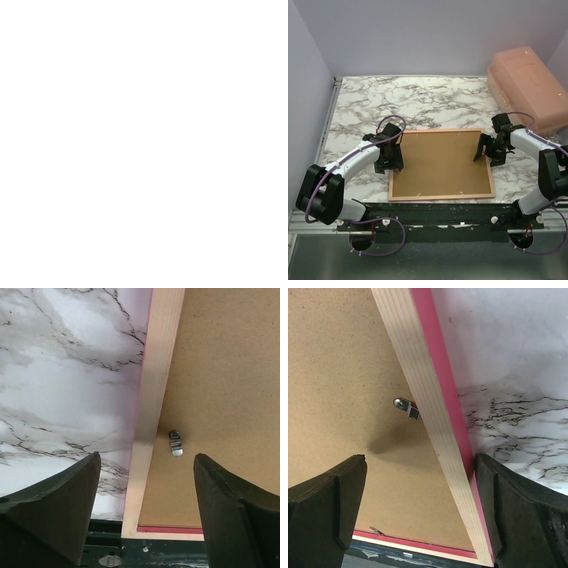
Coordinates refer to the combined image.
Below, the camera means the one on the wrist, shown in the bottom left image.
Q1. In this wrist-cam shot, is the small metal clip @ (175, 444) on the left or the right side of the fingers? Reply in plain English.
A1. Relative to the end effector, the small metal clip @ (175, 444) falls on the right.

Q2. Estimate how much forward motion is left before the fingertips draw even with the small metal clip @ (175, 444). Round it. Reply in plain English.
A2. In the gripper's forward direction, the gap from the tips to the small metal clip @ (175, 444) measures 0.02 meters.

